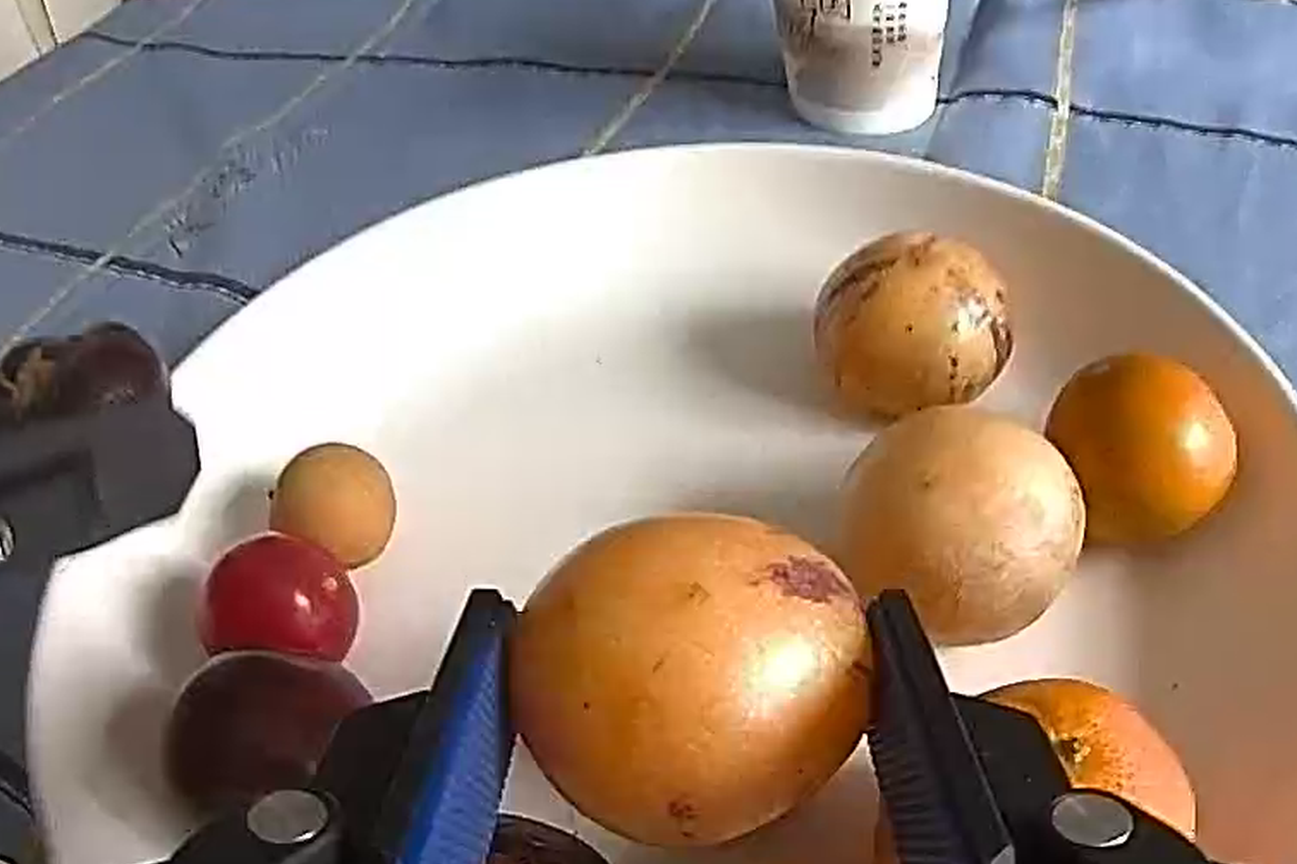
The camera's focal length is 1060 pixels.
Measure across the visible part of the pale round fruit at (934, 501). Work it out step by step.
Actual span ≈ 4.4 cm
Opposite edges: (862, 453), (1062, 587)
Span in pixels = √((1062 − 862)² + (587 − 453)²) = 241 px
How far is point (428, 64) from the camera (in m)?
0.440
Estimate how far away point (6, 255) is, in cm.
35.8
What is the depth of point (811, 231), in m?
0.275
